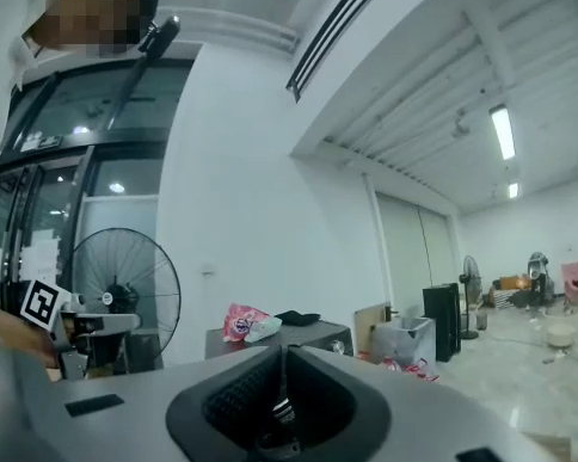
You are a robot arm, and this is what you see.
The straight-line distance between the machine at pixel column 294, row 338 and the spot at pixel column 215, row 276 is 0.8 metres.
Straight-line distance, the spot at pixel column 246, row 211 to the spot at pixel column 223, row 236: 0.3 metres.
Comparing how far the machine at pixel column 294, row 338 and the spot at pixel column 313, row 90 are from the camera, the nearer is the machine at pixel column 294, row 338.
